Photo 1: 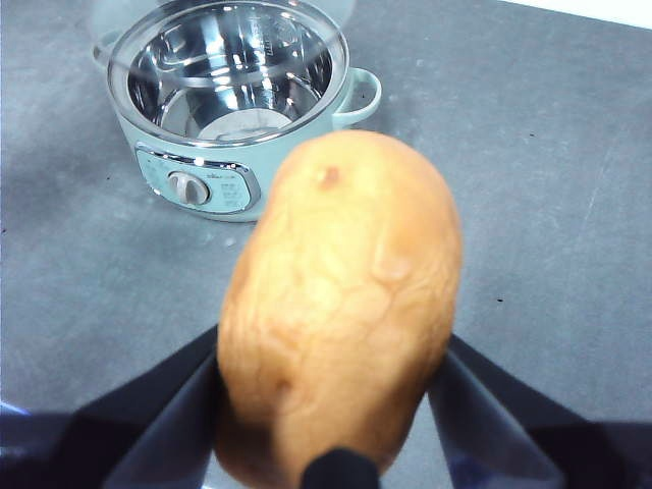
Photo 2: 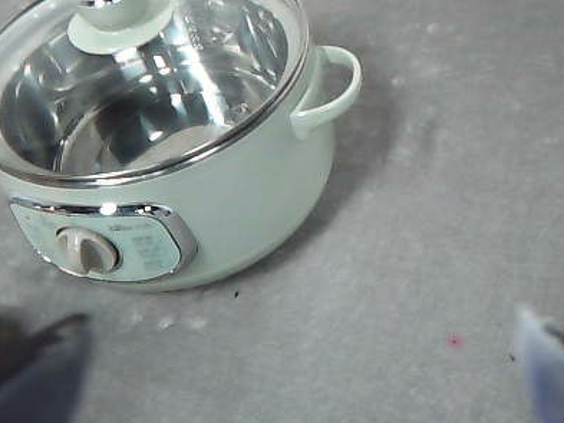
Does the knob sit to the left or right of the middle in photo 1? Left.
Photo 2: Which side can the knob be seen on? Left.
